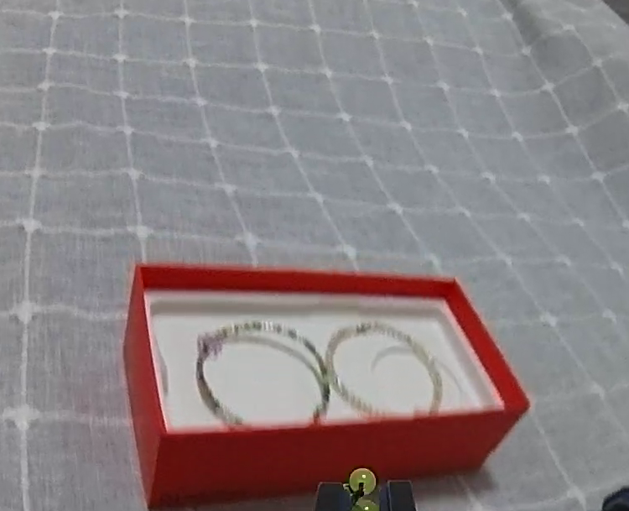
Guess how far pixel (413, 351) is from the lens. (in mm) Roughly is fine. 316 millimetres.
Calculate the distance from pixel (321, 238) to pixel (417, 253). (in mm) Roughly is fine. 78 millimetres.
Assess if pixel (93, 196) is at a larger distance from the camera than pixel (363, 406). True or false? True.
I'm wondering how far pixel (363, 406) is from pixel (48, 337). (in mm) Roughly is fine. 164 millimetres.
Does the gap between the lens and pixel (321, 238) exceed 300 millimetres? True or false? True.
